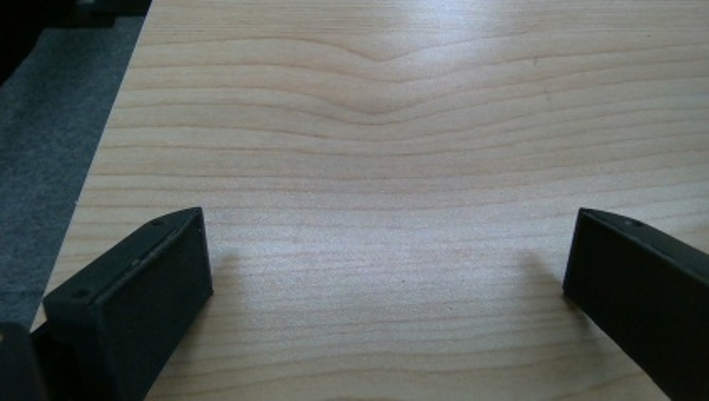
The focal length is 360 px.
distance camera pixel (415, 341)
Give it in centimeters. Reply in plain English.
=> The depth is 8.9cm.
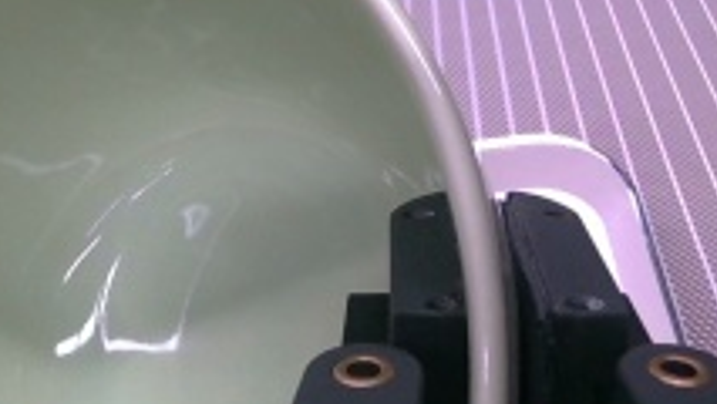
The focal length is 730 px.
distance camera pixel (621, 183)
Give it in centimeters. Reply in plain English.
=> The depth is 22.5cm.
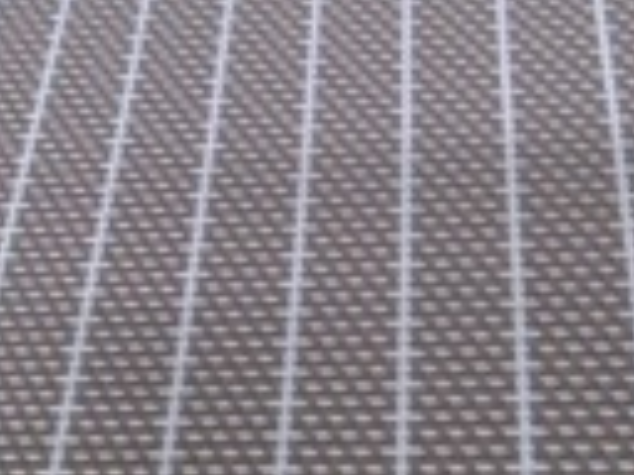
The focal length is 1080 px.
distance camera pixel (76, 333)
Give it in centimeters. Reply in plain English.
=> The depth is 12.9cm.
